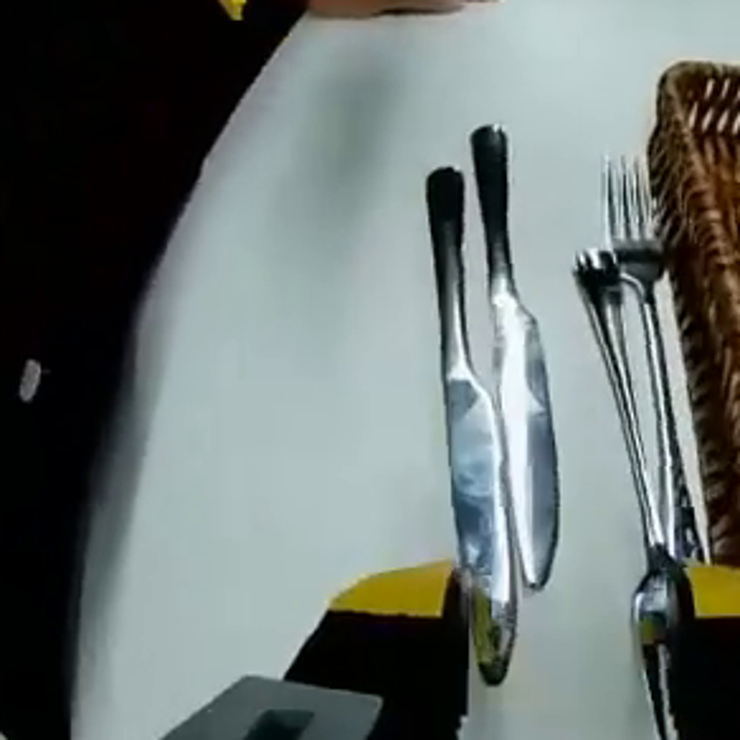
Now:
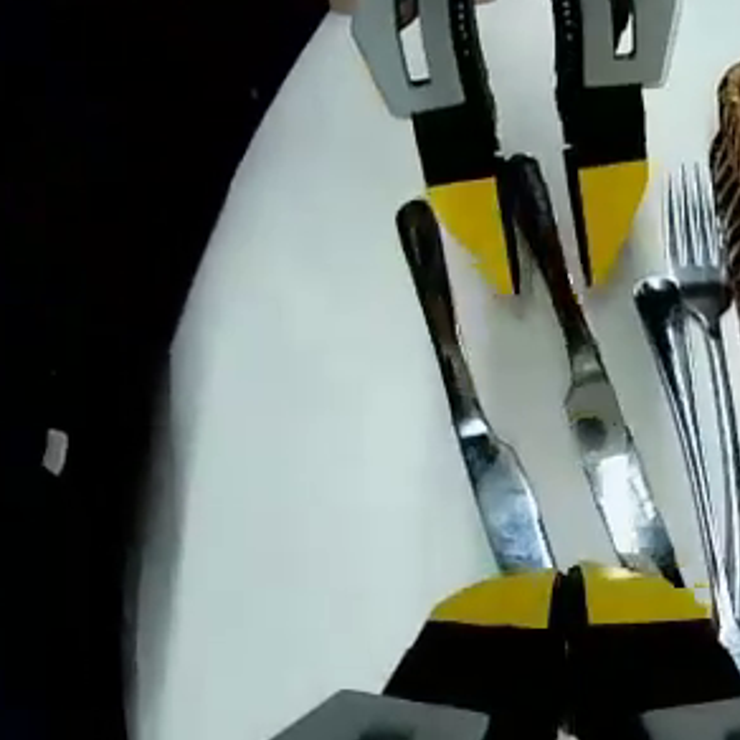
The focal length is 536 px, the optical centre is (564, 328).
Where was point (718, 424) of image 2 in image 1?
[651, 379]
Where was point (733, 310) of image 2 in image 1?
[666, 278]
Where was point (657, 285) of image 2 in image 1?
[596, 260]
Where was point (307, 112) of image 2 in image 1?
[279, 102]
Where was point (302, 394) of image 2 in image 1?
[264, 349]
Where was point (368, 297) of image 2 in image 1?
[330, 264]
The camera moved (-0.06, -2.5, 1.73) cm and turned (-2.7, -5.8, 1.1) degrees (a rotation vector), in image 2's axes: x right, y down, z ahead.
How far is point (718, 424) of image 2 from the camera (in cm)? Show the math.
Match in image 1: (651, 379)
Lens distortion: small
Without the rotation = (651, 379) rotated by (2.7, 5.8, -1.1) degrees = (708, 352)
Shift in y = 352 - 424 = -72 px
Pixels from centre = 352 - 328 = 24 px
Depth = (focal length * move down - pixels from centre * move ahead) / shift = (536 * (-2.5) - 24 * 1.73) / (-72) = (-1340 - 41.52) / (-72) = -1381.52 / (-72) = 19.2 cm
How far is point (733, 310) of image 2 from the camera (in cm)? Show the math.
Match in image 1: (666, 278)
Lens distortion: small
Without the rotation = (666, 278) rotated by (2.7, 5.8, -1.1) degrees = (723, 248)
Shift in y = 248 - 310 = -62 px
Pixels from centre = 248 - 328 = -80 px
Depth = (focal length * move down - pixels from centre * move ahead) / shift = (536 * (-2.5) - (-80) * 1.73) / (-62) = (-1340 - (-138.4)) / (-62) = -1201.6 / (-62) = 19.4 cm
